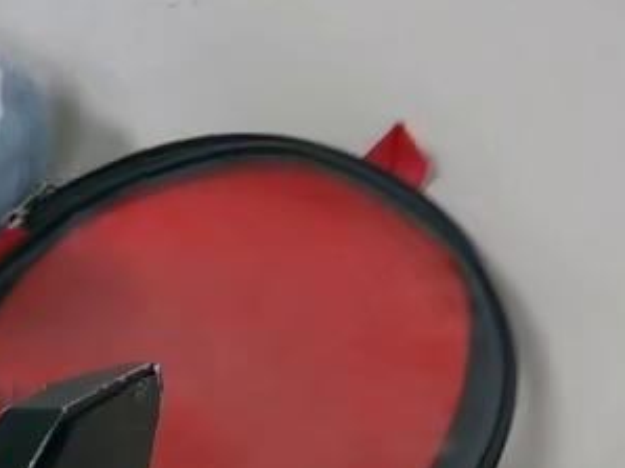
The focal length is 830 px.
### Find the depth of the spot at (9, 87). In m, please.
Its depth is about 0.310m.

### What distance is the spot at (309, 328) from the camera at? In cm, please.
27.0cm, roughly.

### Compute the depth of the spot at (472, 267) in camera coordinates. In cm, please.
The depth is 28.2cm.

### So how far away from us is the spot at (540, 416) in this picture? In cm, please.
Roughly 25.8cm from the viewpoint.

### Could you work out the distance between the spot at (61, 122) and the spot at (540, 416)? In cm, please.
It comes to 22.2cm.

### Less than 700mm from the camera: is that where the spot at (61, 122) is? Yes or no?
yes

